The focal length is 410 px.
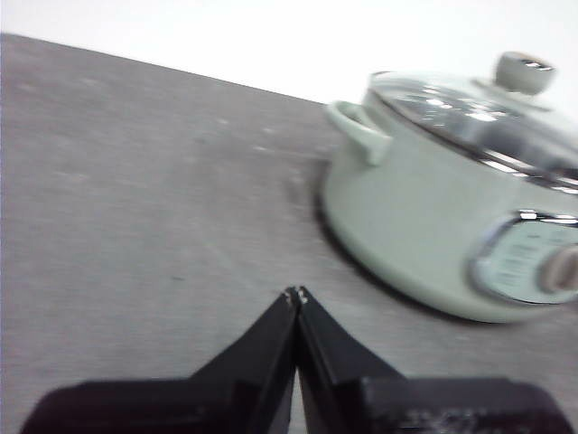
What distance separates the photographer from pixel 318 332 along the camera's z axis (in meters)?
0.097

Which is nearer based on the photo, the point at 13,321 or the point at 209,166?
the point at 13,321

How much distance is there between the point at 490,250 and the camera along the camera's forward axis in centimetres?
28.0

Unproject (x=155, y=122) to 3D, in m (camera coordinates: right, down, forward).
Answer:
(-0.172, -0.117, 0.507)

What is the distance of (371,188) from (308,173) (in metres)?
0.189

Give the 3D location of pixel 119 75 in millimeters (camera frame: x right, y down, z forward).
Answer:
(-260, -210, 610)

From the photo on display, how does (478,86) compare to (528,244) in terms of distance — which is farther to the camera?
(478,86)

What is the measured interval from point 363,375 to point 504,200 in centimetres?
22.9

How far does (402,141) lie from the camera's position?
0.298 m

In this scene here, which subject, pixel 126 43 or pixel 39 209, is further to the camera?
pixel 126 43

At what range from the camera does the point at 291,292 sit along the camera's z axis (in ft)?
0.407

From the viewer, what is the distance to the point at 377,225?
32.4 cm

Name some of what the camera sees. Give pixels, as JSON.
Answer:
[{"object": "lid", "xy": [489, 108]}]

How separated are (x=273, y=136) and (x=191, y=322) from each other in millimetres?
357

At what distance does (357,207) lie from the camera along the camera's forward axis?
0.339m

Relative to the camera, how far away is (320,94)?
79.6 cm

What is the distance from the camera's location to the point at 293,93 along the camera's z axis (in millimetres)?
783

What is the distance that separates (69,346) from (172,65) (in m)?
0.592
